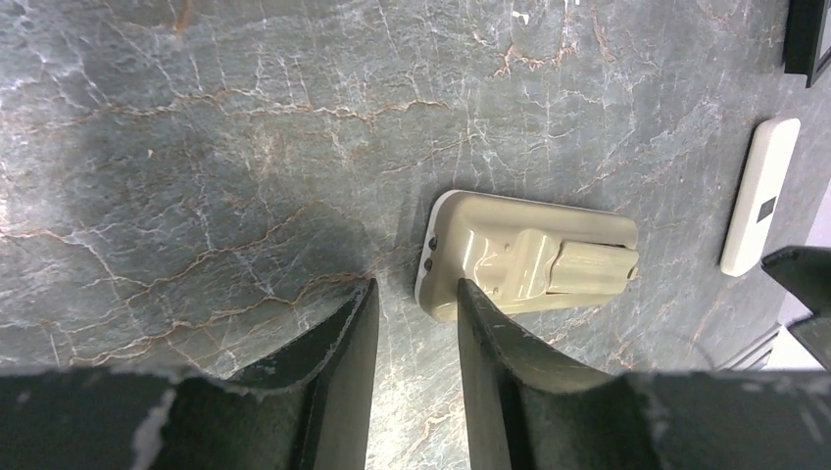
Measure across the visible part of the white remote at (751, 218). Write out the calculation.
Real size: about 13.6 cm
Opposite edges: (735, 277), (780, 119)
Apparent size = sqrt((780 - 735)^2 + (277 - 119)^2) = 164 px
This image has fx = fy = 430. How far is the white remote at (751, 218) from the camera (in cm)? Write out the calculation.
Distance = focal length * real size / apparent size = 430 * 13.6 / 164 = 35.7 cm
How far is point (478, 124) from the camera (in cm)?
16.0
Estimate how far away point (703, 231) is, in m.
0.333
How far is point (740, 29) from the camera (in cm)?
26.8
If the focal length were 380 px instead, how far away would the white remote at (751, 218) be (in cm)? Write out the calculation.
Distance = focal length * real size / apparent size = 380 * 13.6 / 164 = 31.5 cm
